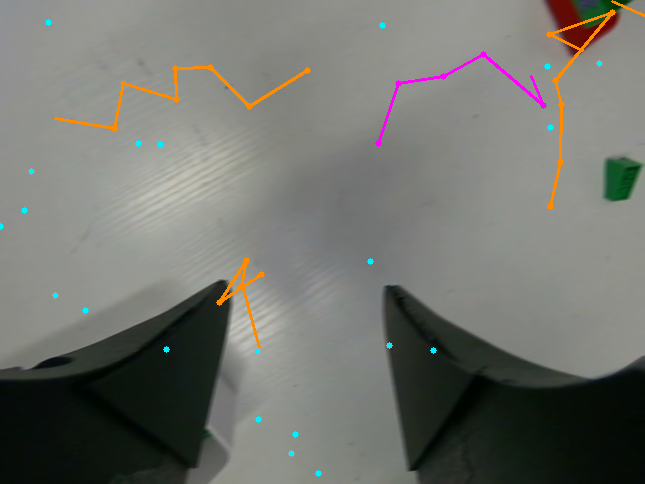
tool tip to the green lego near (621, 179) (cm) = 31
